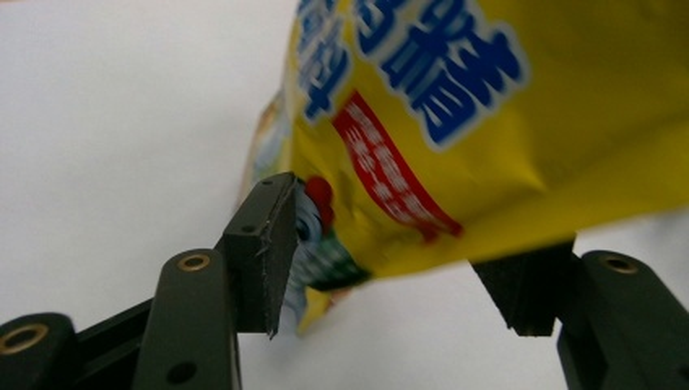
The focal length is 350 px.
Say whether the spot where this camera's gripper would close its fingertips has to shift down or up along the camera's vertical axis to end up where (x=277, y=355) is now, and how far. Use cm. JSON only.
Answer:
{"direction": "down", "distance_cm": 6.8}

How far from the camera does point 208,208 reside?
0.19 m

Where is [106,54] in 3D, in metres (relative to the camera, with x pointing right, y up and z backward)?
(-0.153, 0.091, -0.226)

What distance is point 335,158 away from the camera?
3.47 inches

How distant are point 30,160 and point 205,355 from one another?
200 millimetres

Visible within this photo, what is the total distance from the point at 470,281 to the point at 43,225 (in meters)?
0.23

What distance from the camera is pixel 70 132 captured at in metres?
0.20

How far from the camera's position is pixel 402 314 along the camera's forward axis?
0.18 metres

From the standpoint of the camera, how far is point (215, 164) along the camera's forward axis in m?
0.20

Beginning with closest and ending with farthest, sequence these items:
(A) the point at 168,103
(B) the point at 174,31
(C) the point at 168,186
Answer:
1. (C) the point at 168,186
2. (A) the point at 168,103
3. (B) the point at 174,31

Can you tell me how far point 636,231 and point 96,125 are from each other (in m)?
0.37

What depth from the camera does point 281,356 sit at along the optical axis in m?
0.16

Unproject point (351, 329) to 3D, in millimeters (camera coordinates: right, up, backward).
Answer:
(4, -68, -176)

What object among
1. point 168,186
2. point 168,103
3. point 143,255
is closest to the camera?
point 143,255

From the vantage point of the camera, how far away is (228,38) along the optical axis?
257mm

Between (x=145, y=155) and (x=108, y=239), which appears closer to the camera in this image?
(x=108, y=239)

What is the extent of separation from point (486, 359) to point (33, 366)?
0.627 ft

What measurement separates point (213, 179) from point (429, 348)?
0.15m

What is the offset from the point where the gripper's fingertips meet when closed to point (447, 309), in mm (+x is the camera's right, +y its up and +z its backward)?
(47, -57, -80)

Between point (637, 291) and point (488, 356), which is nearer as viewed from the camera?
point (637, 291)

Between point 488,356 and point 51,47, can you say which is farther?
point 51,47

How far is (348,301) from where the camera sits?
182 millimetres

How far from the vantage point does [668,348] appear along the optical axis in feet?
0.17

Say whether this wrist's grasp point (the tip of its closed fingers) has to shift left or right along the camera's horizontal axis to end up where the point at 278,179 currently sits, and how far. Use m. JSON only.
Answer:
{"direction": "left", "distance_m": 0.029}

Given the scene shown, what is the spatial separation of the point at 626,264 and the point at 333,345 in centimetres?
13.2

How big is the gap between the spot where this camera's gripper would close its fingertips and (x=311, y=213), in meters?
0.03

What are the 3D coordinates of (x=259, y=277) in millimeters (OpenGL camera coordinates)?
(-18, -18, -76)
